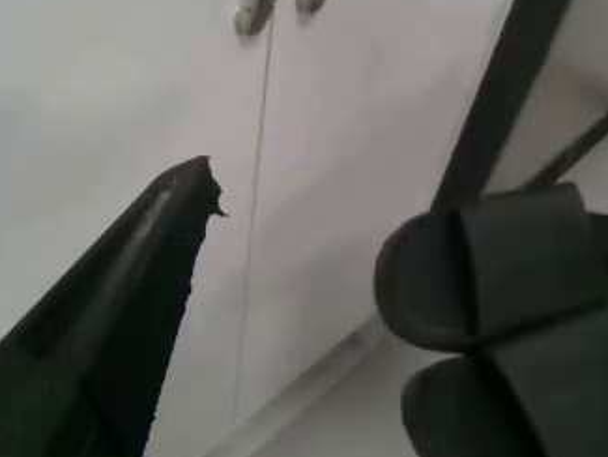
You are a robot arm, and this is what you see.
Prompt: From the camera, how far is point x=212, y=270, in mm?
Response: I'd say 331 mm.

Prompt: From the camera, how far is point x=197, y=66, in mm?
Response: I'd say 255 mm.

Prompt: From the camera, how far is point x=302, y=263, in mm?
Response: I'd say 392 mm.

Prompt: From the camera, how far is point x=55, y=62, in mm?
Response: I'd say 212 mm.

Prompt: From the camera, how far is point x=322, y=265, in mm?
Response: I'd say 413 mm.

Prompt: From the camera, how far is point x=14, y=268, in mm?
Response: I'd say 238 mm.

